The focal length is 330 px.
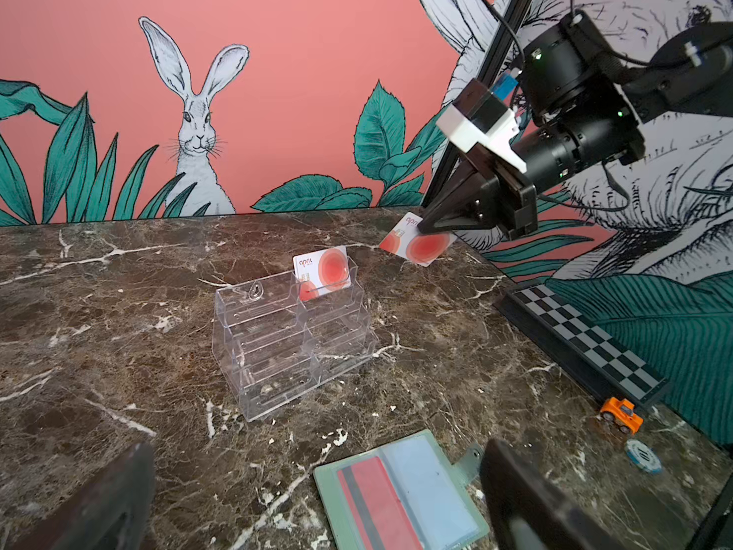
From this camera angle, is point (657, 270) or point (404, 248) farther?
point (657, 270)

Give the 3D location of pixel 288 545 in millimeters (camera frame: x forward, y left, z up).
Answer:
(292, 71, -223)

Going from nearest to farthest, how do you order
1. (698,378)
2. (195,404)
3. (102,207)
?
1. (195,404)
2. (102,207)
3. (698,378)

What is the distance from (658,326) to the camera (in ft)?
2.307

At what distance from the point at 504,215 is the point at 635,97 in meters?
0.128

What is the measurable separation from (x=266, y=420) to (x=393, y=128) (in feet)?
2.233

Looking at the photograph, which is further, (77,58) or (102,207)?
(102,207)

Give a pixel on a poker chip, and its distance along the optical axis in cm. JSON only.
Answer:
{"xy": [644, 457], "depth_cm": 52.3}

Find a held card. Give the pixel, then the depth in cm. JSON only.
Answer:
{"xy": [418, 244], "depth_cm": 41.2}

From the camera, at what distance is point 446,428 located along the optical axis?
0.449m

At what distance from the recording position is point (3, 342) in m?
0.311

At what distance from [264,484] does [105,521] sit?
0.954ft

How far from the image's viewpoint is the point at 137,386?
335 millimetres

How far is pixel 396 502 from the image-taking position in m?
0.348

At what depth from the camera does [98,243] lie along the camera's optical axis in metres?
0.461

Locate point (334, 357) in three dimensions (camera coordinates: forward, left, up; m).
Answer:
(0.464, 0.048, -0.107)

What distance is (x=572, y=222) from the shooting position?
783mm

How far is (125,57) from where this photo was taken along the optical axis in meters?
0.434

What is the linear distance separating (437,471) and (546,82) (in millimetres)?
390
